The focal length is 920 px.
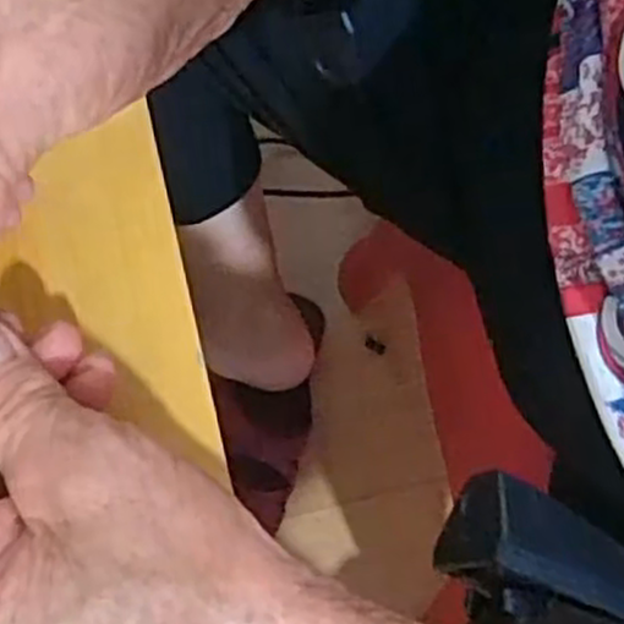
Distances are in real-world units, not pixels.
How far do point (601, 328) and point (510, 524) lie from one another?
0.076 metres

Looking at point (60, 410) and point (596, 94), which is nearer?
point (60, 410)

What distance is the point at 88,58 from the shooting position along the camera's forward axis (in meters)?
0.217

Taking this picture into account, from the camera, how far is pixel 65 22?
8.43 inches

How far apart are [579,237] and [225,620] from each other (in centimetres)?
18.0

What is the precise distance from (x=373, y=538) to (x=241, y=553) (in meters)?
0.563

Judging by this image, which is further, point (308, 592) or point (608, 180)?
point (608, 180)

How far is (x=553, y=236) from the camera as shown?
31.0 cm

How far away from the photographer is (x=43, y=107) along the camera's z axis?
0.213 m

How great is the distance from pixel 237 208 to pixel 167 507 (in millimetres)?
432

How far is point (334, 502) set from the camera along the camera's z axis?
2.472 feet

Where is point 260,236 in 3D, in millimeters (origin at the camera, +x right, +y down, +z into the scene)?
(-37, -53, 645)

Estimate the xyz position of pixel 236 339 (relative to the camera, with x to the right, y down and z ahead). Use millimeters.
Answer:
(-57, 20, 698)

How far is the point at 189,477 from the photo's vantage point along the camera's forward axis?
201 mm

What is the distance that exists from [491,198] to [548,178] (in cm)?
11.3

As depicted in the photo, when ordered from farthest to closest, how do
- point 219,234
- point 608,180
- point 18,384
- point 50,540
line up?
1. point 219,234
2. point 608,180
3. point 18,384
4. point 50,540

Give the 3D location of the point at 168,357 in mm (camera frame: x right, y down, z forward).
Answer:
(-43, 14, 276)

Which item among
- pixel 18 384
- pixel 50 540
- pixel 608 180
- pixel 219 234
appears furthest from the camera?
pixel 219 234

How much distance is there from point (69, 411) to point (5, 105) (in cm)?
7.3

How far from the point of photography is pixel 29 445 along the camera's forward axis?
0.203 meters

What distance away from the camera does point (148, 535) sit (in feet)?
0.631

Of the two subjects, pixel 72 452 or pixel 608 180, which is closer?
pixel 72 452

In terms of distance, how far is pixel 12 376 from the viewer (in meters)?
0.216
